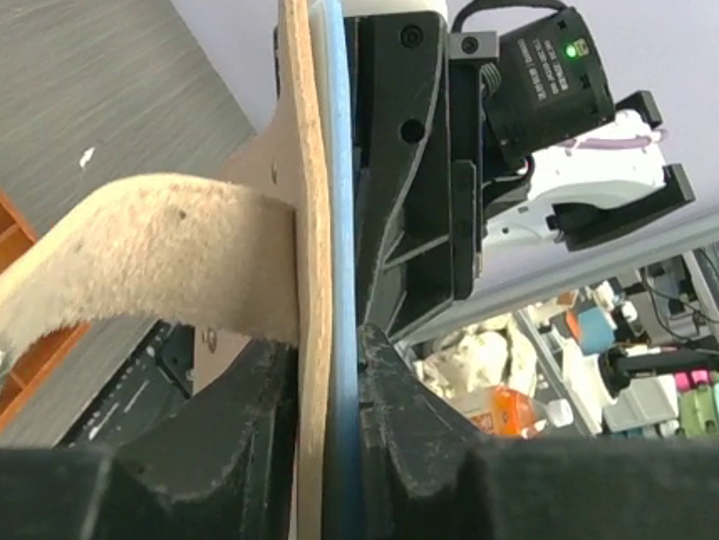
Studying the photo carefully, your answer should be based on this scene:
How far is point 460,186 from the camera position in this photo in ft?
0.83

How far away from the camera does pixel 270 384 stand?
0.10m

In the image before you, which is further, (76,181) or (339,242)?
(76,181)

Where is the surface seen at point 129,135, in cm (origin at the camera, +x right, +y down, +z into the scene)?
(-22.7, -13.3, 70.0)

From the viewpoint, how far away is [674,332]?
1083mm

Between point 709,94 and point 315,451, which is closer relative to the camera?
point 315,451

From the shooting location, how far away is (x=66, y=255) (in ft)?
0.37

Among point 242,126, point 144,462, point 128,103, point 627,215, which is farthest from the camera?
point 242,126

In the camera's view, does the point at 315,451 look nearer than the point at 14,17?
Yes

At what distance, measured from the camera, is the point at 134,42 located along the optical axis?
75.7cm

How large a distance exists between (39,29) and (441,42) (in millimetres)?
539

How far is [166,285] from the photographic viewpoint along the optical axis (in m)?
0.12

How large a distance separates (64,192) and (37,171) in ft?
0.09

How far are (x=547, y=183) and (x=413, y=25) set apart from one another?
0.833 feet

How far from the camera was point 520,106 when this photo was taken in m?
0.31

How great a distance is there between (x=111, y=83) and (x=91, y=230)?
647 mm

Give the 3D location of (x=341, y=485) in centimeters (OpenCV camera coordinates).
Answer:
(-0.3, 3.1, 10.6)

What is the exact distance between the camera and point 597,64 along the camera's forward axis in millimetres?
305

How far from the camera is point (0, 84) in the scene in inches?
22.90

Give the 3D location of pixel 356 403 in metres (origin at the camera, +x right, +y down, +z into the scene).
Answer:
(-0.001, 0.020, 0.108)

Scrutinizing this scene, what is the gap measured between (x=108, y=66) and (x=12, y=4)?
0.11 m

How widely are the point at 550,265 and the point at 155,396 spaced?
54.7 centimetres

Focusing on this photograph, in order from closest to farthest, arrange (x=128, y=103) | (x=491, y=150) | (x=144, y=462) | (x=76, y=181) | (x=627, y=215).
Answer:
(x=144, y=462)
(x=491, y=150)
(x=627, y=215)
(x=76, y=181)
(x=128, y=103)
